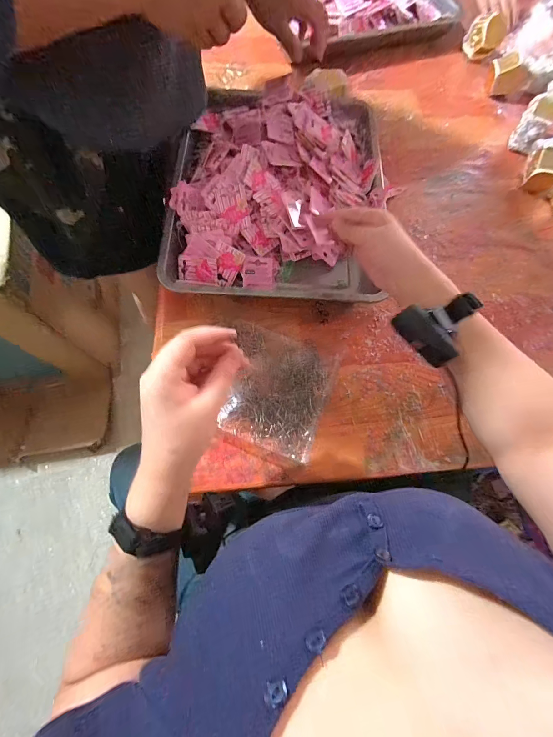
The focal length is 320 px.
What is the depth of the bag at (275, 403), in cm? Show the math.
Endpoints: (289, 337), (252, 453)
Real span ≈ 17.2 cm
Span in pixels = √((289 − 252)² + (453 − 337)²) = 122 px
Distance from the camera = focal length × real span / span in pixels = 320 × 17.2 / 122 = 45.1 cm
